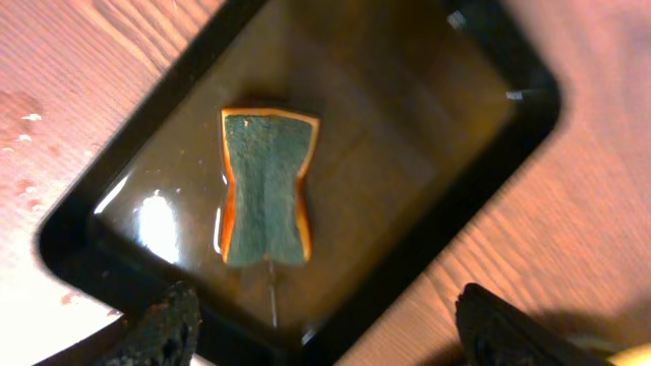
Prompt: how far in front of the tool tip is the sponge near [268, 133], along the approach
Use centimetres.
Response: 10.5

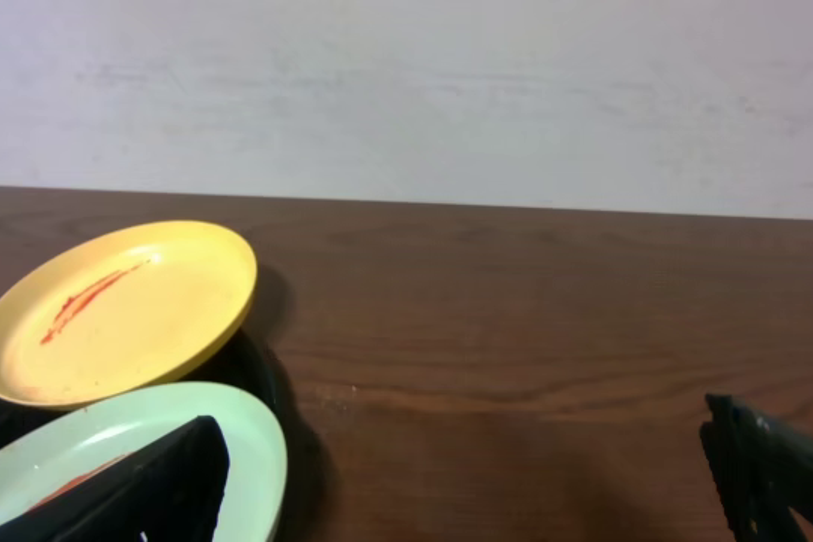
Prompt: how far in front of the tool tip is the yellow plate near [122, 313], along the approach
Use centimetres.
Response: 24.0

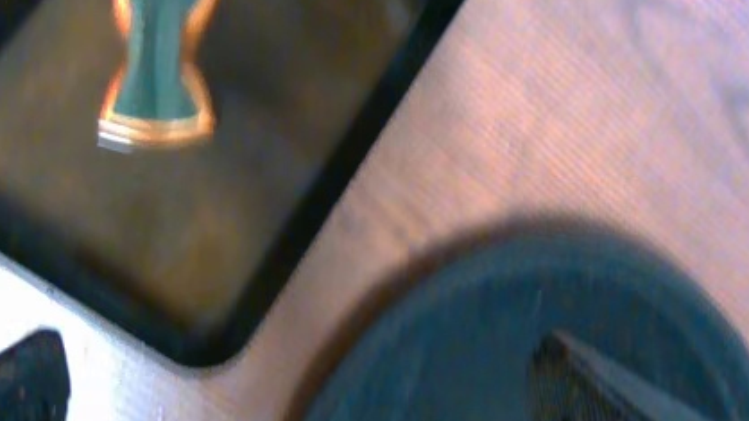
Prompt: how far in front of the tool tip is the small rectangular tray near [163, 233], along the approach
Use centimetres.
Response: 18.2

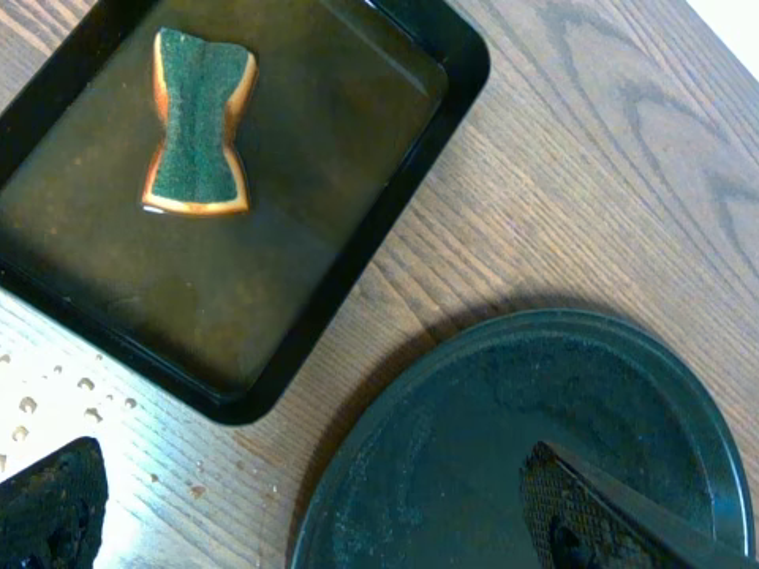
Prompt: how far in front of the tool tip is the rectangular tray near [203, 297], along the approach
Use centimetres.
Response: 19.0

